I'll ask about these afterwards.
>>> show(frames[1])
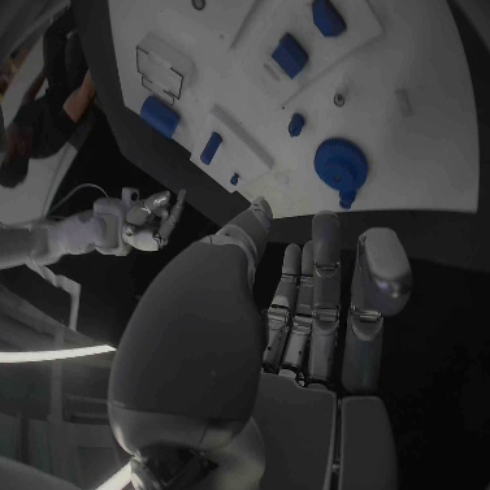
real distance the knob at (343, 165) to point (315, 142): 1.5 inches
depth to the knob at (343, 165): 6.1 inches
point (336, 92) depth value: 4.6 inches
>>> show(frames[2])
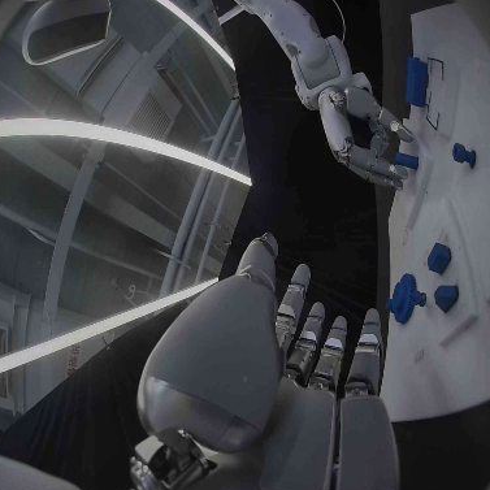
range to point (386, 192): 15.1 inches
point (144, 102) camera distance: 76.8 inches
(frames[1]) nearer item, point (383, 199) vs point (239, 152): Point (383, 199)
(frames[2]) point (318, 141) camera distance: 44.9 inches
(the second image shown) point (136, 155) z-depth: 77.2 inches
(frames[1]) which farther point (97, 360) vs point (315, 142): Point (97, 360)
